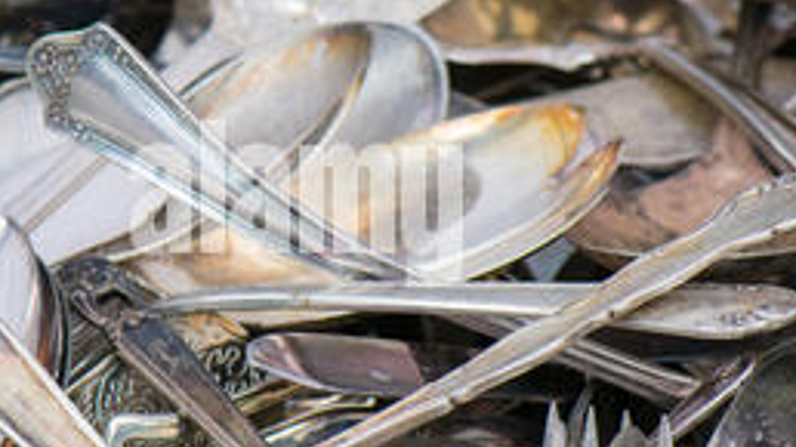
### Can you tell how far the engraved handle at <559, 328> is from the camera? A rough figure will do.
Around 37 cm.

